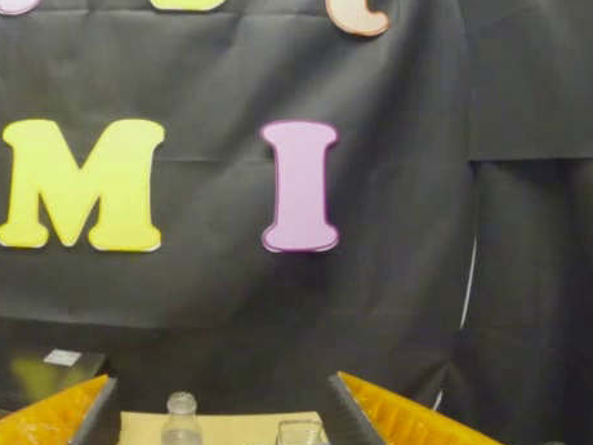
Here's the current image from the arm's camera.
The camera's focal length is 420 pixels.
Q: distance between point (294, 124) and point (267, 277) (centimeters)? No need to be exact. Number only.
36
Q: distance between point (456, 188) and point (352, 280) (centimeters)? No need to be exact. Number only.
35
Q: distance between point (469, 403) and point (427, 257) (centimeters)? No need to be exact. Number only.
41
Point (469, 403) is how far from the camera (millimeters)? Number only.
831
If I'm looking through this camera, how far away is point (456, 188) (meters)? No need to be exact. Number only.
0.92
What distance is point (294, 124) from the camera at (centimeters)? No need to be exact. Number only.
82
